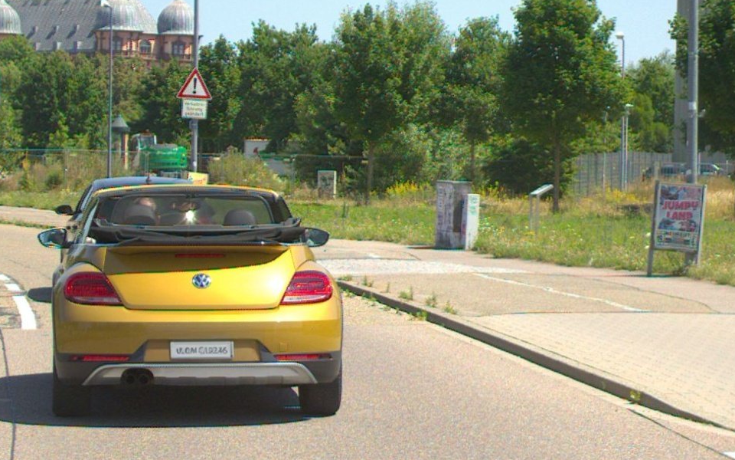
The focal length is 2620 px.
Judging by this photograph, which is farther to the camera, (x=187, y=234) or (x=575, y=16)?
(x=575, y=16)

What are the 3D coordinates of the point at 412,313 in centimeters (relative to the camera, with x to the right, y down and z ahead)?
(47, 88, 2753)

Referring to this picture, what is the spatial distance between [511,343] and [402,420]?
6701 millimetres

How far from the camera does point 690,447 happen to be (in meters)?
14.9

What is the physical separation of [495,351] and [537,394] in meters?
3.89

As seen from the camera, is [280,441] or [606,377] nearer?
[280,441]

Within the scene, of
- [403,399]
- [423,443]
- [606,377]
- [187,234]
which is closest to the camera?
[423,443]

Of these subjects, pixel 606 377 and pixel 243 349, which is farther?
pixel 606 377

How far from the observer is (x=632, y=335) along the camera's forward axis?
22.8 meters

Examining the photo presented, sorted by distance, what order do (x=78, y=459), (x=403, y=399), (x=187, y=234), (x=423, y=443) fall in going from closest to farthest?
(x=78, y=459) → (x=423, y=443) → (x=187, y=234) → (x=403, y=399)

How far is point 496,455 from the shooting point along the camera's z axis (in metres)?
14.4

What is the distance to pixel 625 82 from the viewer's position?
259 feet

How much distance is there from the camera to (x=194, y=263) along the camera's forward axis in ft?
50.6

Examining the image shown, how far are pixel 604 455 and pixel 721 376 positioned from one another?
431 cm

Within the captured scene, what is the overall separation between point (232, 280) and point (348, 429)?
1.23 m

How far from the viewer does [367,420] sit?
1580 cm

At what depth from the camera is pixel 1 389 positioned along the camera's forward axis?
18.5 m

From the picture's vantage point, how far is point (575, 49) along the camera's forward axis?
7905 cm

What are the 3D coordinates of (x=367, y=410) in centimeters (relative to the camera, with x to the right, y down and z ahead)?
(0, 107, 1572)

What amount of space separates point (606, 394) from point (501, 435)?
8.90 feet

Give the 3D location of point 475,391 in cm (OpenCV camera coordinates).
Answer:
(76, 112, 1835)

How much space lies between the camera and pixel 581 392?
18347 millimetres

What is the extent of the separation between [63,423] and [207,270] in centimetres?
151
